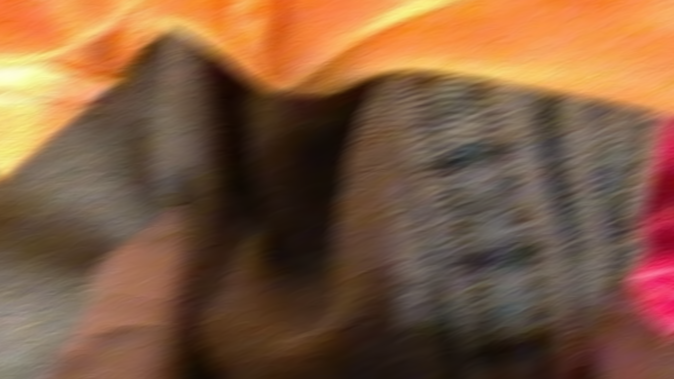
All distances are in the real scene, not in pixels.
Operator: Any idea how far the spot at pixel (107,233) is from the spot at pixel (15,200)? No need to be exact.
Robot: 2 cm
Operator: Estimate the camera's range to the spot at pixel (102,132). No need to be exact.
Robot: 13 cm
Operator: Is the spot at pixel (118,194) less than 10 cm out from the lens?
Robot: no
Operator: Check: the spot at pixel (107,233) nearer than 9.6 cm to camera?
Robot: no
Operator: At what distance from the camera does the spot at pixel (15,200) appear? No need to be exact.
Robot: 13 cm
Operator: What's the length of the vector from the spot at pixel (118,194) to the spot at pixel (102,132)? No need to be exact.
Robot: 1 cm
